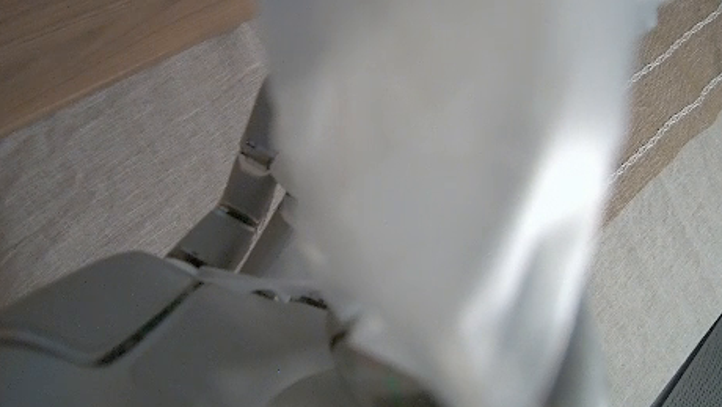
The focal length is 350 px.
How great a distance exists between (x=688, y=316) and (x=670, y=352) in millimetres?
75

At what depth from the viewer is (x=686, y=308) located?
630 millimetres

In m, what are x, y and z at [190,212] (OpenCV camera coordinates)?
(-0.205, 0.011, 0.421)

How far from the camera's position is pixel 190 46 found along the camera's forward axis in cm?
44.6

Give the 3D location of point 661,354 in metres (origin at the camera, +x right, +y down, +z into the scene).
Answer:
(0.531, 0.247, 0.603)

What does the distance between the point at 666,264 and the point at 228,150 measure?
76.4 cm

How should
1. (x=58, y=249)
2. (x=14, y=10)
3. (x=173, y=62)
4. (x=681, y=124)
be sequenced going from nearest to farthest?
(x=14, y=10)
(x=58, y=249)
(x=173, y=62)
(x=681, y=124)

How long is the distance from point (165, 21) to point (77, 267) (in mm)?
262

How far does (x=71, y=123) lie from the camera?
39.7cm

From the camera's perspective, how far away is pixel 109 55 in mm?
373

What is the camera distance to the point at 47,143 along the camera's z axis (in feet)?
1.271

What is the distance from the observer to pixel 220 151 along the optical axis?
17.38 inches

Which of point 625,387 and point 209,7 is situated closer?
point 209,7

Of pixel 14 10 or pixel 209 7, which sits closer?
pixel 14 10

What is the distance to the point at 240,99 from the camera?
45.8cm

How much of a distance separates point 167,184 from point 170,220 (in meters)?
0.040

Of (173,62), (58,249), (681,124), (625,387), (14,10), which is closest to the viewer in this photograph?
(14,10)

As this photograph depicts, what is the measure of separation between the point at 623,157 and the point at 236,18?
668 mm

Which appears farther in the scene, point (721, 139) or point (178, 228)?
point (721, 139)

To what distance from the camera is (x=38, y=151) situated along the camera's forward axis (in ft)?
1.259

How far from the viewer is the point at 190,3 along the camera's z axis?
0.383 m

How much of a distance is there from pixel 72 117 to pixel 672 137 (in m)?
0.956

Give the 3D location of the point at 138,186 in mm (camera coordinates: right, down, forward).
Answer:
(-257, -18, 407)
